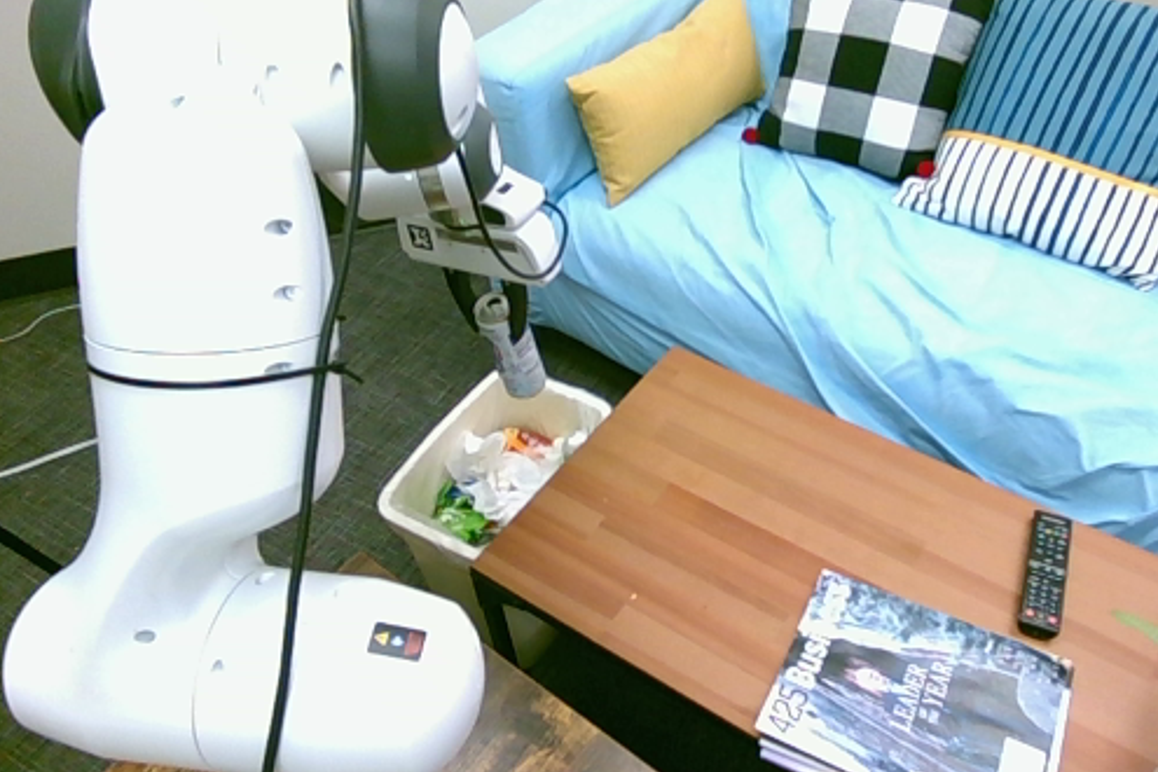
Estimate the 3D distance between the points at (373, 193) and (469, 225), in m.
0.162
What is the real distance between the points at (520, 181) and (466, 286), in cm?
17.1
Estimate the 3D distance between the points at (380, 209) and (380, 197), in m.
0.015
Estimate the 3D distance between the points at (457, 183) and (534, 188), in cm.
14.0
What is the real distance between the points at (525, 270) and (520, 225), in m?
0.058
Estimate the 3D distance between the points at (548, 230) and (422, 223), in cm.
15.5
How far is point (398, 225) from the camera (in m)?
1.064
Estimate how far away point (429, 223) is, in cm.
104.2
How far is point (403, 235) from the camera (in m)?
1.071
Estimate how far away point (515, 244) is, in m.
1.000
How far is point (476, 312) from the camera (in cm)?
113.0
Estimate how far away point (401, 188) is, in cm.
85.0
